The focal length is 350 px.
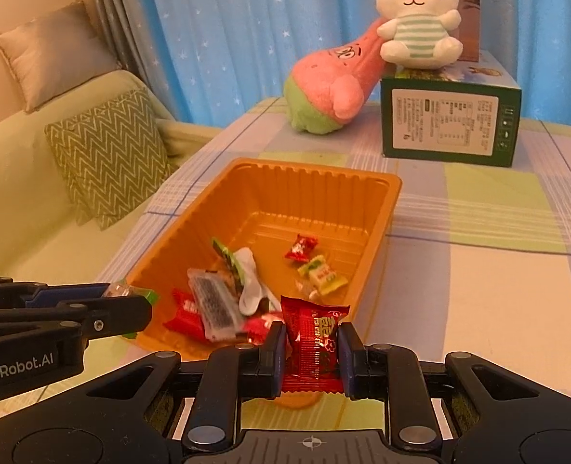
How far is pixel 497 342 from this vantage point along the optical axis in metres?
0.275

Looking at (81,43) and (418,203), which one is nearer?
(418,203)

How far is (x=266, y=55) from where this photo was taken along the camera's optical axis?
40.09 inches

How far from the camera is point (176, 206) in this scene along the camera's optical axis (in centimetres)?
52.3

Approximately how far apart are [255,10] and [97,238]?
0.880m

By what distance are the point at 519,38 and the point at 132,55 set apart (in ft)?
4.621

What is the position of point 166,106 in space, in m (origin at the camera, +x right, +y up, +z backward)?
(-0.512, 0.536, -1.422)

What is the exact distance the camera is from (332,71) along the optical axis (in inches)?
21.97

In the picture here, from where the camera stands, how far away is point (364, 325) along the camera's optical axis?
322mm

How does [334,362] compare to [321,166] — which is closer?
[334,362]

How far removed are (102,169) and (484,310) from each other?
3.841 feet

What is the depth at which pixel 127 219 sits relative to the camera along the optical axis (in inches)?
45.30

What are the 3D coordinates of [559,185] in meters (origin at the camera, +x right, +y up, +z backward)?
(0.401, 0.074, -0.418)

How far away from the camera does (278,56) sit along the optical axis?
38.72 inches

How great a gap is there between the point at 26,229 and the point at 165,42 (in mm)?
881

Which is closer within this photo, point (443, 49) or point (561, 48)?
point (443, 49)

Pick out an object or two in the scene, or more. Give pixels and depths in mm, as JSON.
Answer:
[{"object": "flat red foil snack packet", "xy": [315, 336], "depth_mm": 136}]

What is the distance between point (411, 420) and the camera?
0.193ft
